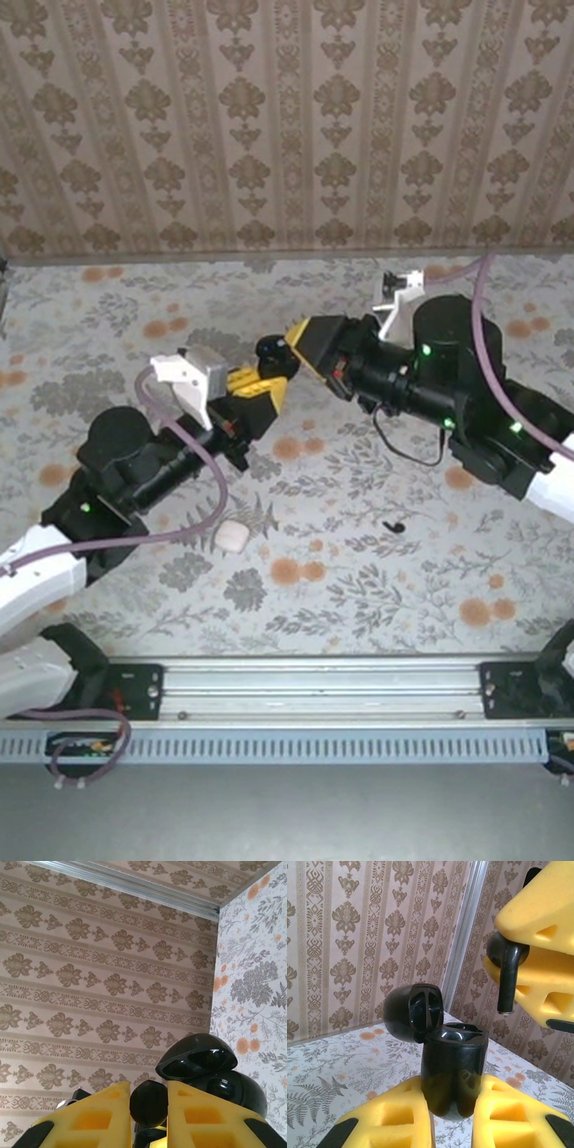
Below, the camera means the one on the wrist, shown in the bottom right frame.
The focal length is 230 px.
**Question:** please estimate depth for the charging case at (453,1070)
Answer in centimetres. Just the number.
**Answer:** 6.6

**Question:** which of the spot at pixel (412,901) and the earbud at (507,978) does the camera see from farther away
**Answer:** spot at pixel (412,901)

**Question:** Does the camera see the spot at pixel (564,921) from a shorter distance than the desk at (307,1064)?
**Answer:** yes

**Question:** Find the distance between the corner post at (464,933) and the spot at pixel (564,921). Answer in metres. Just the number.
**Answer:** 0.806

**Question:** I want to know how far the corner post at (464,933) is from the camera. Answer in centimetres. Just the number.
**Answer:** 83.7

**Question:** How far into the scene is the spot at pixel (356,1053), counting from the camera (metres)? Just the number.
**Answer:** 0.579

